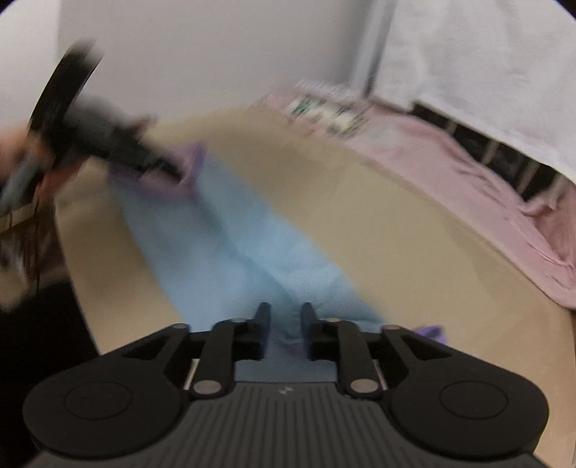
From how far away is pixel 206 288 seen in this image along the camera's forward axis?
0.624 ft

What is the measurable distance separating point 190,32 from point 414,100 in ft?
1.821

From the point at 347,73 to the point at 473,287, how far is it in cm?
81.3

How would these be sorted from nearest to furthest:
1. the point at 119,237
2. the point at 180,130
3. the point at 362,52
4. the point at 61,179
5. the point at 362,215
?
1. the point at 61,179
2. the point at 119,237
3. the point at 362,215
4. the point at 180,130
5. the point at 362,52

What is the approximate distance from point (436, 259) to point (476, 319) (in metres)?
0.095

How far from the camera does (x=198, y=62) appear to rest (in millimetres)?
428

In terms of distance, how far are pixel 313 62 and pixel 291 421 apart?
824 mm

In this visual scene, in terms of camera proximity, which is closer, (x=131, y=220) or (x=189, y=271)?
(x=189, y=271)

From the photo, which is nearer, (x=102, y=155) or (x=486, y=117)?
(x=102, y=155)

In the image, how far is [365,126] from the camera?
0.536m

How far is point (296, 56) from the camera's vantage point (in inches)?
23.04

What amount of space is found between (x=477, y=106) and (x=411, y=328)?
60.9cm

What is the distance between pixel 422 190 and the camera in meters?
0.428

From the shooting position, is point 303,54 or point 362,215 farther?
point 303,54

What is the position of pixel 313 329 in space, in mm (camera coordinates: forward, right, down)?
(98, 10, 32)

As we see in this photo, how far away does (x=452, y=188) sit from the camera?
0.462 m

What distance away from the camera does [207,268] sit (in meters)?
0.209

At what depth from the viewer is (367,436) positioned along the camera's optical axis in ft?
0.135

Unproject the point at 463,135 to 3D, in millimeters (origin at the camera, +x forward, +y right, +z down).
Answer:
(589, 489, -308)

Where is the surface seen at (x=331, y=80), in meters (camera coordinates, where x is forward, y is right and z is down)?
(0.744, 0.142, -0.535)

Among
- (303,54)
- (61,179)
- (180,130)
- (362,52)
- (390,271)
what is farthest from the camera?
(362,52)

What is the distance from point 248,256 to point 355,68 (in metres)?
0.896

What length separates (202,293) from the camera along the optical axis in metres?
0.188
